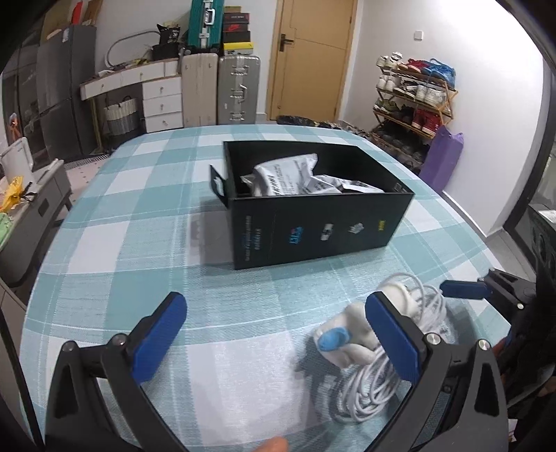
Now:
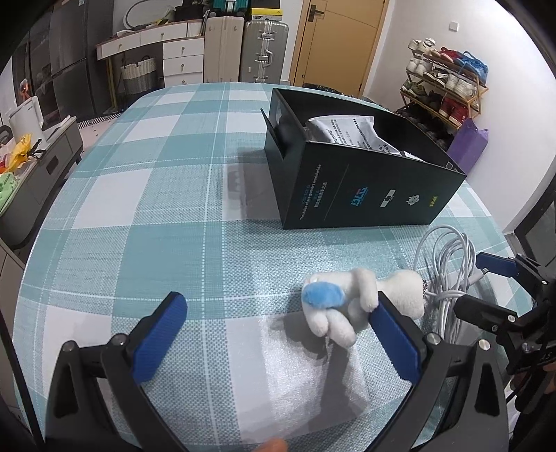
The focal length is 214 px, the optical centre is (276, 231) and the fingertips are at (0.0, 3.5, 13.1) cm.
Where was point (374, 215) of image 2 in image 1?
[318, 248]
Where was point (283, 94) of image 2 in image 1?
[230, 148]
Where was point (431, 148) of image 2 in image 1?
[381, 172]
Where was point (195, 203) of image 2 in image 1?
[163, 252]
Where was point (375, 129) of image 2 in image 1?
[314, 167]
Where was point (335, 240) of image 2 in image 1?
[281, 275]
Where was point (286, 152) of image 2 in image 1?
[228, 204]
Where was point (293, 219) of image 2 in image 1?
[241, 261]
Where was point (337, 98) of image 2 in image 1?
[284, 141]
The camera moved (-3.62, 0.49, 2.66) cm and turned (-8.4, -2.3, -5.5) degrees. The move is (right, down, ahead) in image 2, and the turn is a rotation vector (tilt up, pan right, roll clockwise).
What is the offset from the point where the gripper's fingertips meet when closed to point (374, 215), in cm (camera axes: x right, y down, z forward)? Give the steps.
In image 1: (318, 248)
Lens distortion: too large to triangulate
Depth ≈ 16.6 cm
Right of the camera ≈ 8.2 cm
Down from the camera ≈ -1.3 cm
Offset = (right, down, depth) − fingertips = (8.2, -1.3, 16.6) − (0.0, 3.5, 13.1) = (8.2, -4.8, 3.5) cm
Between the fingers? no
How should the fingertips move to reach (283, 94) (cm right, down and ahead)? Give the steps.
In image 1: (230, 148)
Lens distortion: too large to triangulate
Depth ≈ 18.0 cm
Right of the camera ≈ 0.6 cm
Down from the camera ≈ -13.5 cm
Offset = (right, down, depth) − fingertips = (0.6, -13.5, 18.0) − (0.0, 3.5, 13.1) = (0.6, -17.0, 4.9) cm
Between the fingers? no
